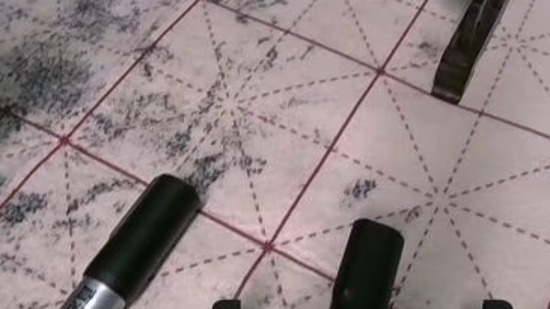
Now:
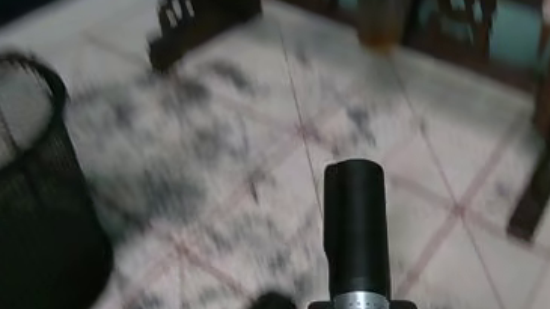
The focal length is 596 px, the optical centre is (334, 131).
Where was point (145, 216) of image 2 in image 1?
[19, 105]
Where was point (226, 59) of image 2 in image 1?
out of view
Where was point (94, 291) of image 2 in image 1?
out of view
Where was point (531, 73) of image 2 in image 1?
out of view
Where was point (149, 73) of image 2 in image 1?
out of view
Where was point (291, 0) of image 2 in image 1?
out of view
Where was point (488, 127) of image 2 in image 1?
out of view
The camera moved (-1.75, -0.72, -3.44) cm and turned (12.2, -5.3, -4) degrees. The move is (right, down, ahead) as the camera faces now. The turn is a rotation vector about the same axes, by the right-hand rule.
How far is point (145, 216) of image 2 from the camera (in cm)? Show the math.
Same point in image 1: (19, 105)
Lens distortion: small
Without the rotation = (19, 105) rotated by (-12.2, 5.3, 4) degrees = (82, 212)
Disparity in x = 82 - 145 = -63 px
Pixels from centre = 82 - 334 = -252 px
Depth = (focal length * move right - pixels from centre * move ahead) / disparity = (596 * (-1.75) - (-252) * (-3.44)) / (-63) = (-1043 - 866.88) / (-63) = -1909.88 / (-63) = 30.3 cm
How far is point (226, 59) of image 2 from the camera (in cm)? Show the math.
Same point in image 1: out of view, so can't triangulate
Estimated depth: about 40.1 cm
